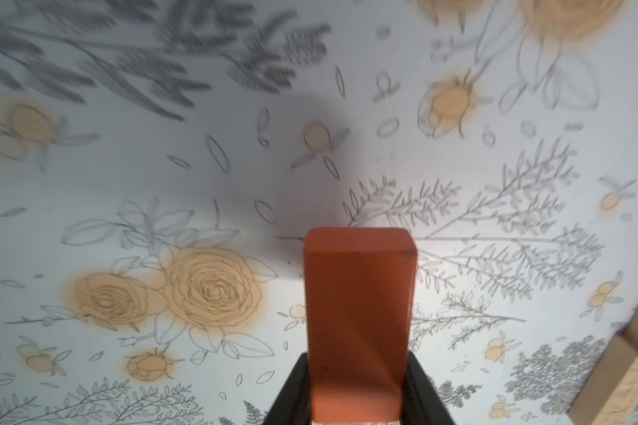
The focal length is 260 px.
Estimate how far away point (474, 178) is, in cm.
10.5
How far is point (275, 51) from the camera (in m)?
0.081
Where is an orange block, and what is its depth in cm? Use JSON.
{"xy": [360, 262], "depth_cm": 6.9}
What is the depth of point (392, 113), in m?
0.092
